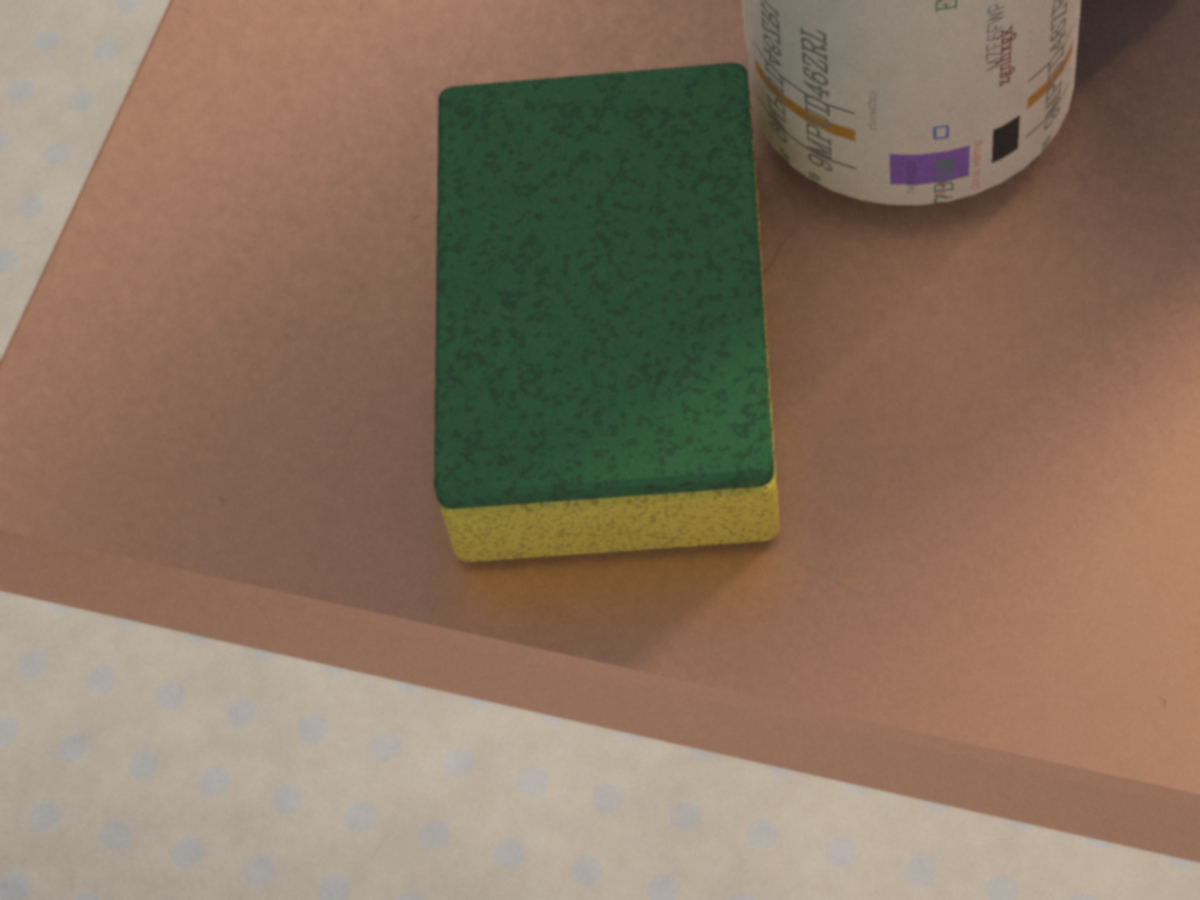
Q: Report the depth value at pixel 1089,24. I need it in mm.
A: about 586 mm
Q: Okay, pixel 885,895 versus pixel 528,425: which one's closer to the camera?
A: pixel 528,425
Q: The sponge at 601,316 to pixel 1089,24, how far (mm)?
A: about 143 mm
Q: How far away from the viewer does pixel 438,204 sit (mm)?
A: about 543 mm
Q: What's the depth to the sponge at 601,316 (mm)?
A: about 524 mm
